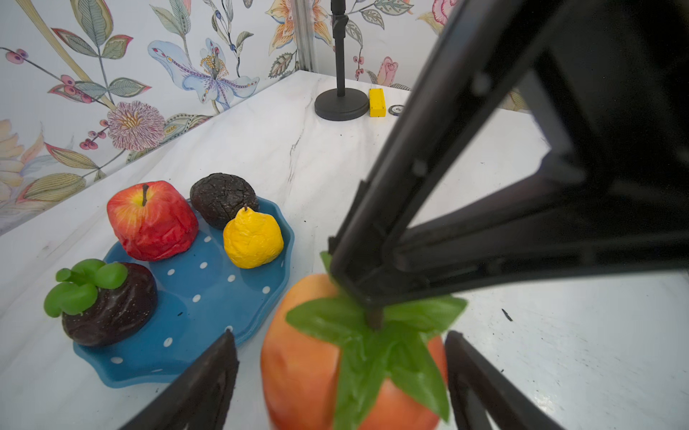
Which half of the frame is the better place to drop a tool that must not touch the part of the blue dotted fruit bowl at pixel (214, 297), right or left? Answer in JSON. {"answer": "right"}
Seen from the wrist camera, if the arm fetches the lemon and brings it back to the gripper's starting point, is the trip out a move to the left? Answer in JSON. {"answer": "yes"}
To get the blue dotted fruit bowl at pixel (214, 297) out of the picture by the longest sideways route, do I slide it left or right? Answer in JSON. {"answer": "right"}
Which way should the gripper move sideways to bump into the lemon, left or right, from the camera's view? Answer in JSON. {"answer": "left"}
